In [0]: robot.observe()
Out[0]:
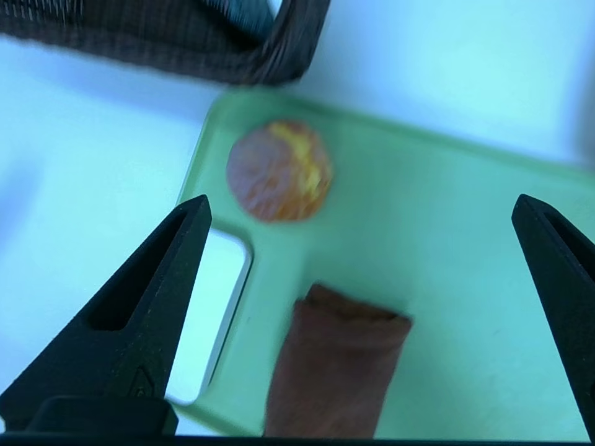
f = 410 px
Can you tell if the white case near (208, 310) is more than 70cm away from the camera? nope
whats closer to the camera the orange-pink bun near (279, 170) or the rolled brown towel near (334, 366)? the rolled brown towel
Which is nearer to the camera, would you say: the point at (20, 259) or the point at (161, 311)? the point at (161, 311)
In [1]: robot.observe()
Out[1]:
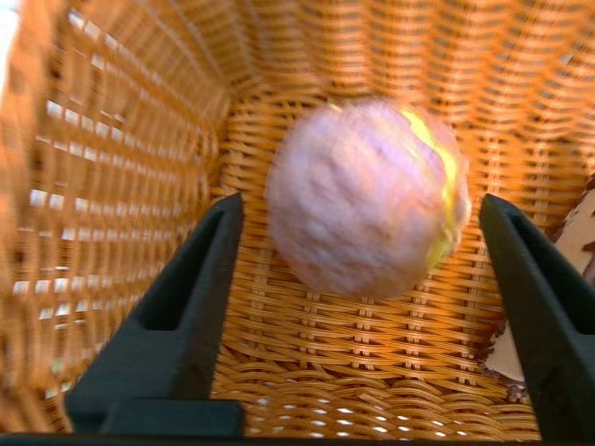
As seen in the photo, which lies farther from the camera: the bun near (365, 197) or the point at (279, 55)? the point at (279, 55)
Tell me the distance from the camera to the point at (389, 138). 12.8cm
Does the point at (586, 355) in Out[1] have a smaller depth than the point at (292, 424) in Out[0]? yep
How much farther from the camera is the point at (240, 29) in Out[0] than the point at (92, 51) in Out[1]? 21.4cm
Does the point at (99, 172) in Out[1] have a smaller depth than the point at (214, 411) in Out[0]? yep
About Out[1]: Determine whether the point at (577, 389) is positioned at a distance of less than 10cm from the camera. yep
